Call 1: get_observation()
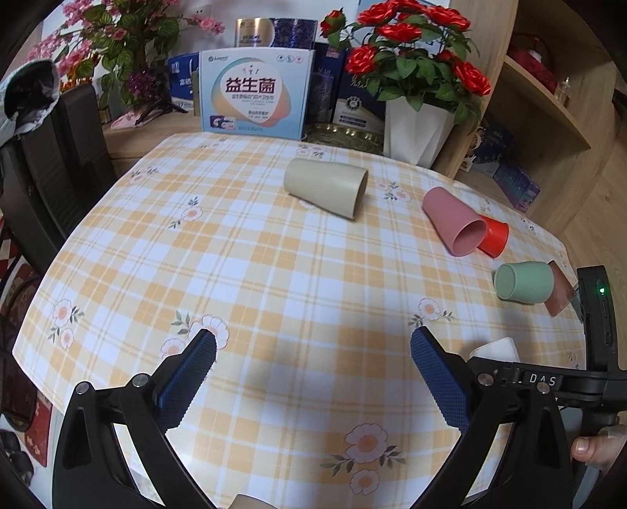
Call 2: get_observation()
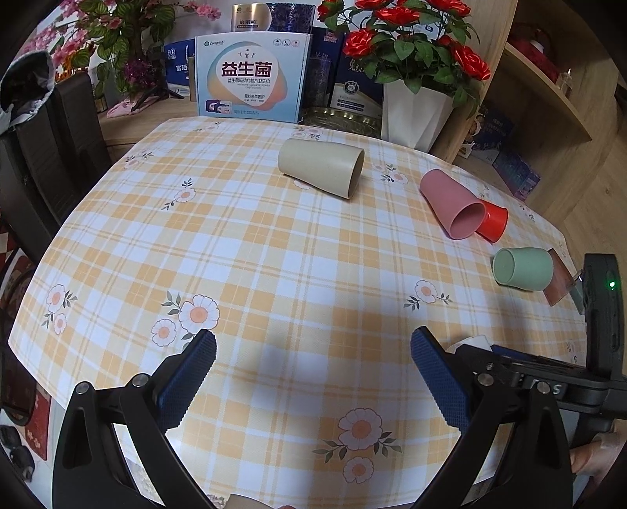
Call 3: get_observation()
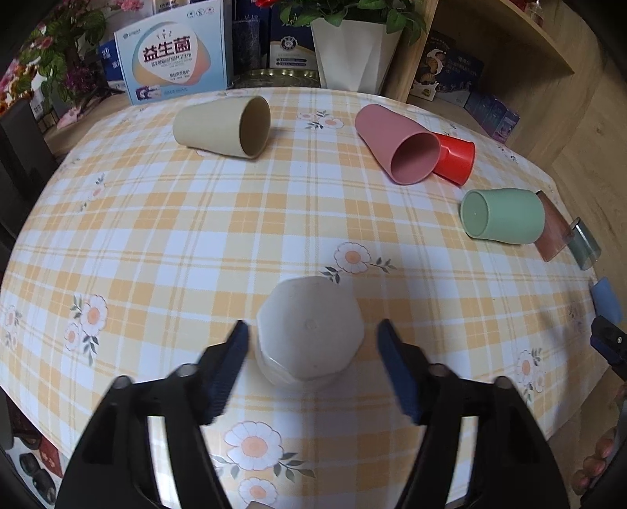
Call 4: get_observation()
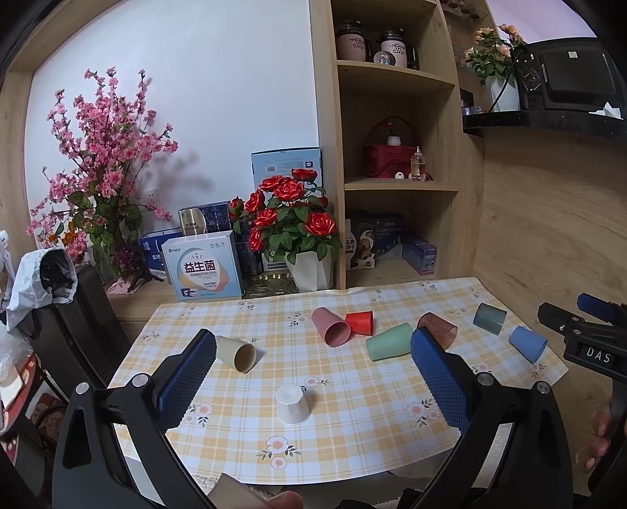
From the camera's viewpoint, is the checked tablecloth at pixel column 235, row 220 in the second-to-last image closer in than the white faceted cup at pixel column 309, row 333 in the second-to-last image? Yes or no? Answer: no
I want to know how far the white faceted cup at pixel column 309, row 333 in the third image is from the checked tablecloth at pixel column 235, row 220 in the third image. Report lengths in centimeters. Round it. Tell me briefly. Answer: The distance is about 14 centimeters.
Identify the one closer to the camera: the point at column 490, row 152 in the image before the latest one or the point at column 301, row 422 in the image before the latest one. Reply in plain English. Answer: The point at column 301, row 422 in the image before the latest one, by the look of it.
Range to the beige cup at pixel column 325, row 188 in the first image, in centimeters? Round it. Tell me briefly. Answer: Maybe 29 centimeters.
